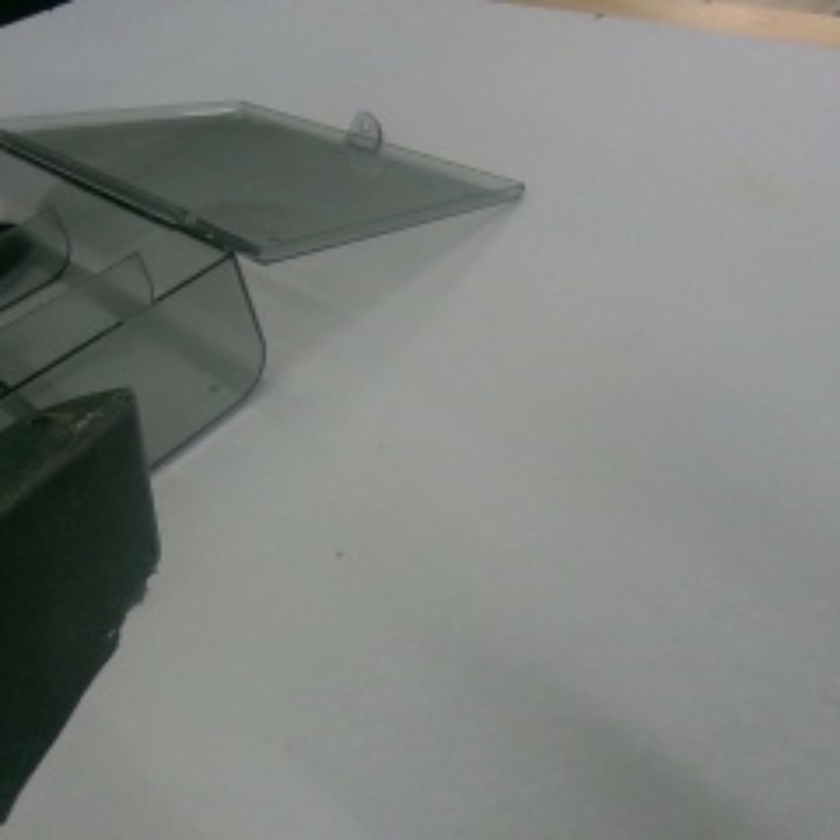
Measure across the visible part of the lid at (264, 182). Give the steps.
Actual size ≈ 16.1 cm
Endpoints: (26, 156), (478, 207)
Apparent size = √((478 - 26)² + (207 - 156)²) = 455 px
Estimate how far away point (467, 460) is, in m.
0.200
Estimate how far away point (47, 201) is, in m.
0.276
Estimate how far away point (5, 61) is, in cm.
47.8
